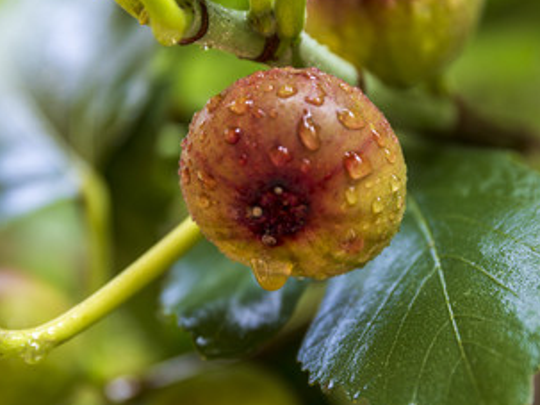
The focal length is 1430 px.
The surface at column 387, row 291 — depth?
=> ~26.1 centimetres.
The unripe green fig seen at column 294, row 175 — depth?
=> ~23.5 centimetres.
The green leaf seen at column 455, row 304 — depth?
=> ~24.9 centimetres.
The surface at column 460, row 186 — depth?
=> ~28.4 centimetres.
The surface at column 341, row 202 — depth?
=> ~23.6 centimetres.
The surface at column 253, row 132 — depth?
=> ~23.4 centimetres.
